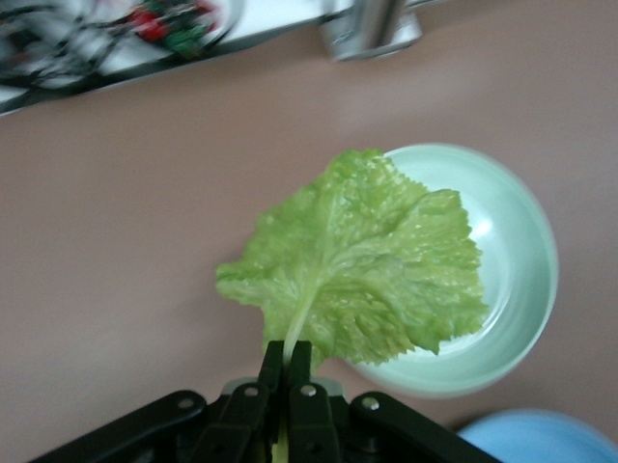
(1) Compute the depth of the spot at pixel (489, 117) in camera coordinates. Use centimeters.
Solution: roughly 34.7cm
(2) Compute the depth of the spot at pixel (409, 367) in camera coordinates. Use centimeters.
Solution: roughly 29.1cm
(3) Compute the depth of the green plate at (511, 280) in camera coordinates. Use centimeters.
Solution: roughly 31.4cm
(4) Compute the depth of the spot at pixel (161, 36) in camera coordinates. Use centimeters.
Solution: roughly 33.2cm
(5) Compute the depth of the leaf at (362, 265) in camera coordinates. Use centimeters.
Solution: roughly 17.0cm
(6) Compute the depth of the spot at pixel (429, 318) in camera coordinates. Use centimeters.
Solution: roughly 16.8cm
